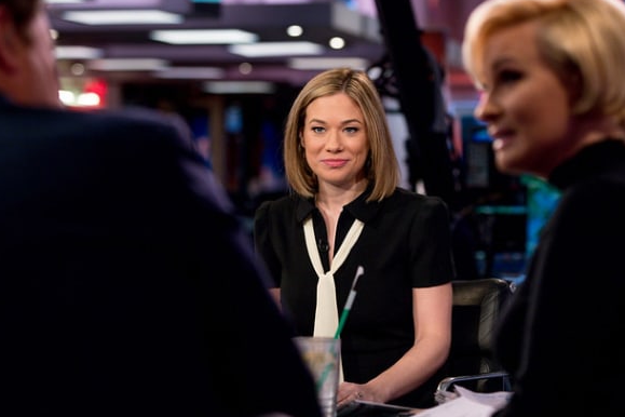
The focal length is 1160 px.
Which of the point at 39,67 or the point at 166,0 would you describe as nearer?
the point at 39,67

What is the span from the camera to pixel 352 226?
2.88 metres

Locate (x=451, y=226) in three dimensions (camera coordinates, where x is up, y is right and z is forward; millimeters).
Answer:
(-82, 643, 5331)

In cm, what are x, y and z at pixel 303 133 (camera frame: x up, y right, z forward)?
(19, -2, 299)

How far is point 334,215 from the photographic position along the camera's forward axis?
294 centimetres

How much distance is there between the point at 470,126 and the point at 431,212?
1007 cm

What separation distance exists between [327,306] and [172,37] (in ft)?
34.0

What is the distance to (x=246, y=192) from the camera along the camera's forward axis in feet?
59.4

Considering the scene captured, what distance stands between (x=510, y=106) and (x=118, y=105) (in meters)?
17.0

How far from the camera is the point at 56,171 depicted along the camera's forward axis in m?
1.16

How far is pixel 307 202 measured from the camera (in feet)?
9.75

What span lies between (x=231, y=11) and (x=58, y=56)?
448 centimetres

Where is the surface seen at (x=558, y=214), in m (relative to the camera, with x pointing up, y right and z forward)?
(-0.01, 0.29, 1.34)

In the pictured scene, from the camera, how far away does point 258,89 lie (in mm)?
18169

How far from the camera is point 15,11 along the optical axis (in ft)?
4.22

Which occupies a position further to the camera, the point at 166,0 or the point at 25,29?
the point at 166,0

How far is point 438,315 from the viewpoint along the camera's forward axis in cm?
278

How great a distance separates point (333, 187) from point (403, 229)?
8.4 inches

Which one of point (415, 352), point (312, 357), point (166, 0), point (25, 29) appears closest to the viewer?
point (25, 29)

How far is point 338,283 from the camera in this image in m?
2.79

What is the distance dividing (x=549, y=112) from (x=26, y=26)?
0.63 metres

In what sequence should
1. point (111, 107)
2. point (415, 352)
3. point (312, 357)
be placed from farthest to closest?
point (111, 107) → point (415, 352) → point (312, 357)

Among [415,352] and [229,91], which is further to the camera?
[229,91]
